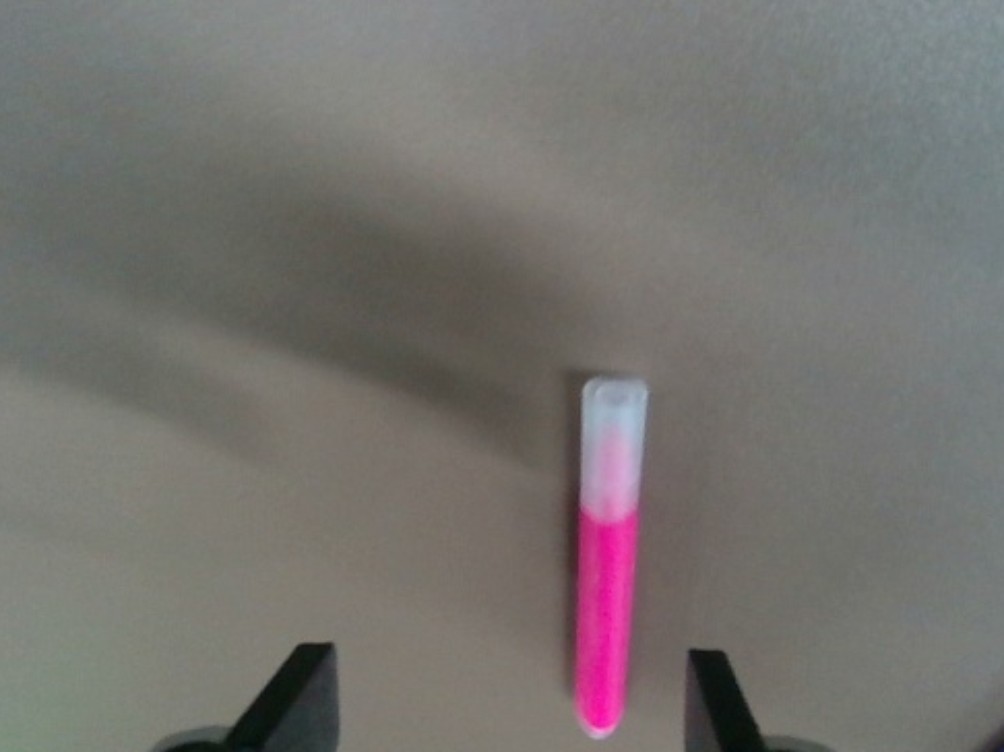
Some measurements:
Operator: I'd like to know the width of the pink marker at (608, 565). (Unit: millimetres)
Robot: around 16 millimetres
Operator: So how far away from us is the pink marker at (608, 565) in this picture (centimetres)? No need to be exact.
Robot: around 22 centimetres
